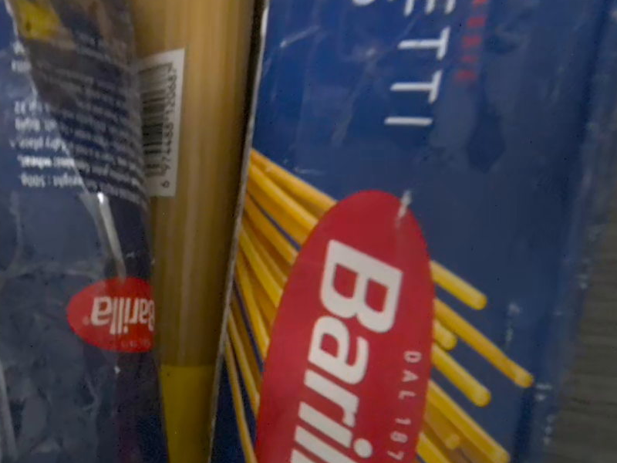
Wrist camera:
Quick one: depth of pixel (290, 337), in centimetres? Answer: I'd say 12.4 centimetres.
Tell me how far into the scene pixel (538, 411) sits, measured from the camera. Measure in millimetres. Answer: 123 millimetres or so.
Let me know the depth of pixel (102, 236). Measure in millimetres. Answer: 104 millimetres, roughly.
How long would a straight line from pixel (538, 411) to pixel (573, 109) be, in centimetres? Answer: Close to 5.4 centimetres.
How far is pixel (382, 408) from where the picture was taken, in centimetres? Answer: Depth: 12.0 centimetres.
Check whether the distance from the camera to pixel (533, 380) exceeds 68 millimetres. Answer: yes
